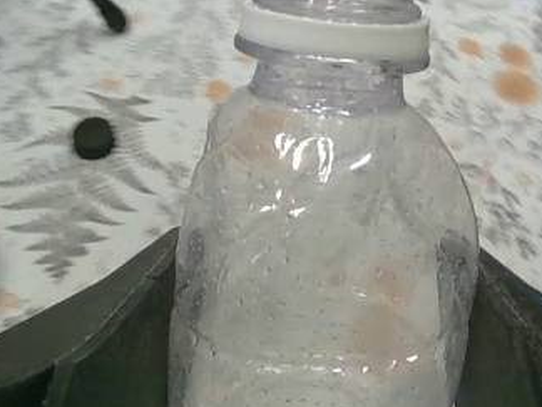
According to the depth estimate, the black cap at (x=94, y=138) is 45.0 cm from the camera.
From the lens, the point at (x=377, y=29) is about 9.3 cm away.
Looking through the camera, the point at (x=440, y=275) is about 10.4 cm away.
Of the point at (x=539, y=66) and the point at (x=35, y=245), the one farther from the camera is the point at (x=539, y=66).
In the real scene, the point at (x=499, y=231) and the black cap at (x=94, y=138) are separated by 28.0 cm, point to point.
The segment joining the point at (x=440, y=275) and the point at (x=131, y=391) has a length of 5.0 cm.
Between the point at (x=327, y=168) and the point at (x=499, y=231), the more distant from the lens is the point at (x=499, y=231).
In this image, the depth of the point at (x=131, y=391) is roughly 10.0 cm.
